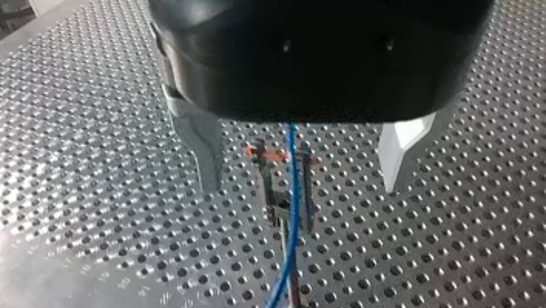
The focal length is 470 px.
The 3D distance between the forked clip located at (269, 191) and point (138, 216) comes to twenty-one centimetres.
In the depth comparison of point (96, 63) and the forked clip located at (269, 191), the closer one is the forked clip located at (269, 191).
Point (105, 136) is at a depth of fifty-three centimetres.
